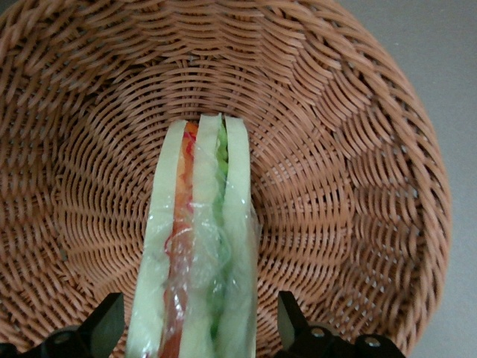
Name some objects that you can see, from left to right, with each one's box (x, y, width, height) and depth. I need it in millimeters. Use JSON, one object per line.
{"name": "brown wicker basket", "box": [0, 0, 451, 357], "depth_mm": 186}
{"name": "wrapped sandwich", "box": [126, 114, 133, 244], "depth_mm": 144}

